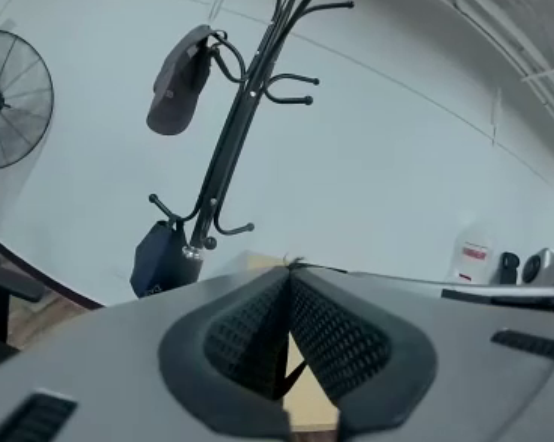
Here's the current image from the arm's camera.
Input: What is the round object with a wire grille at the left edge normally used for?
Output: It is a fan, used to move air and keep people cool.
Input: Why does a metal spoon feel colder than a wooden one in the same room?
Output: Metal conducts heat away from your hand faster than wood does.
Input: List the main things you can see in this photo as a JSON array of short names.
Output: ["coat rack", "gray cap", "dark blue hanging item", "fan", "white container with a red label", "gripper fingers", "white wall"]
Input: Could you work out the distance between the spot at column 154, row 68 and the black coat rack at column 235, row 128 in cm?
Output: about 116 cm
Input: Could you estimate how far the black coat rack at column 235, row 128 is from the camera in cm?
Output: about 46 cm
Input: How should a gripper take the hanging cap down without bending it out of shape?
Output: Pinch it gently and lift it off the hook.
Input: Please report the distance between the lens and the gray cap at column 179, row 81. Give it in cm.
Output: about 51 cm
